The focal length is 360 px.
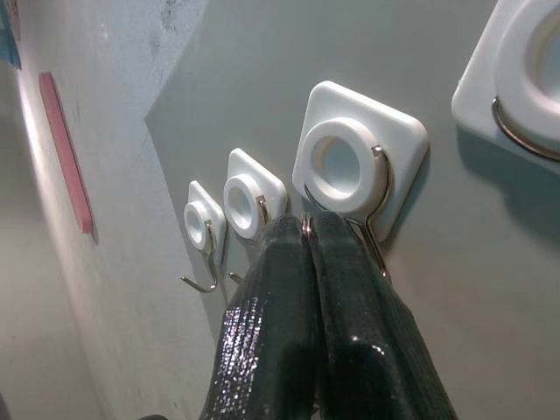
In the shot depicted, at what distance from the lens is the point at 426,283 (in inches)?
4.08

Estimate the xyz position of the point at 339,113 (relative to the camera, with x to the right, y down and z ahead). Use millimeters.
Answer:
(18, -29, 111)

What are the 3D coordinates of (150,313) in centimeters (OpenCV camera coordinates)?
(-14.7, 12.2, 39.1)

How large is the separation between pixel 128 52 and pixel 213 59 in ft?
0.500

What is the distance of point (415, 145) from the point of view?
0.308 feet

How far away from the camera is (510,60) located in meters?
0.070

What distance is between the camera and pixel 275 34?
0.433 ft

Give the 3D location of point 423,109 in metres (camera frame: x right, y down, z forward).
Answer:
(0.038, -0.025, 0.093)

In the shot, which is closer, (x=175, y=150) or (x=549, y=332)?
(x=549, y=332)

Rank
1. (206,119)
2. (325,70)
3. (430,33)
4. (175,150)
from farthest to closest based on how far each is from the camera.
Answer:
1. (175,150)
2. (206,119)
3. (325,70)
4. (430,33)

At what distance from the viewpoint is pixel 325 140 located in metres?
0.114

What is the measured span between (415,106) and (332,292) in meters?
0.059

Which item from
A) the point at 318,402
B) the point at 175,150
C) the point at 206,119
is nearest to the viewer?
the point at 318,402

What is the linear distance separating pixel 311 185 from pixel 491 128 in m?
0.058

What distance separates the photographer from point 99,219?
1.815 feet

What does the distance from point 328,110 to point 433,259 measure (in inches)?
2.21

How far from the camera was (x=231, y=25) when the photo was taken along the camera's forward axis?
0.510 ft

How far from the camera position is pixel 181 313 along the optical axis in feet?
0.994

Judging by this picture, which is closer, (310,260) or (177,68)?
(310,260)

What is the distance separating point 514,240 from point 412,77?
0.048 metres

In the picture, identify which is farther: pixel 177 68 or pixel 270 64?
pixel 177 68

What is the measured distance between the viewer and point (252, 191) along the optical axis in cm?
15.5
